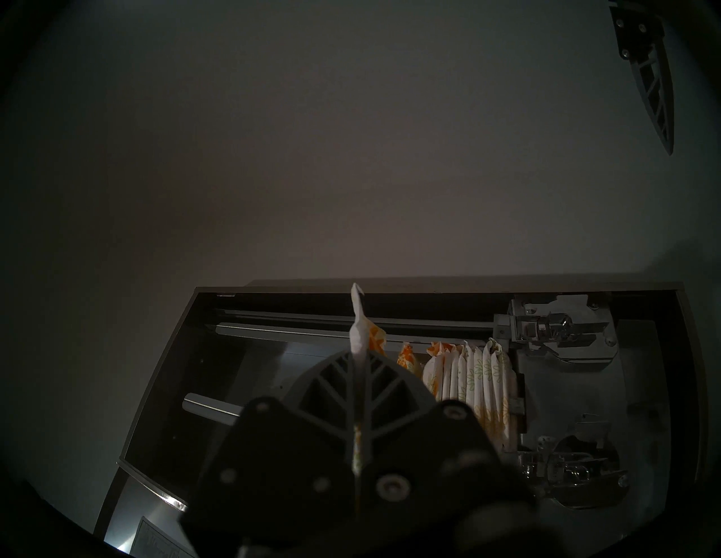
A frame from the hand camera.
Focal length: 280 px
40 cm — is point 542,410 closer than that to the camera? Reply YES or NO.
YES
20 cm — is point 126,373 closer than that to the camera? Reply YES or NO.
NO
200 cm — is point 215,211 closer than that to the camera? Reply YES or NO.
YES
30 cm — is point 124,300 closer than that to the camera? Reply YES or NO.
NO
15 cm — is point 569,108 closer than that to the camera? Reply YES or NO.
NO
30 cm — is point 544,149 closer than that to the camera? Reply YES or NO.
NO
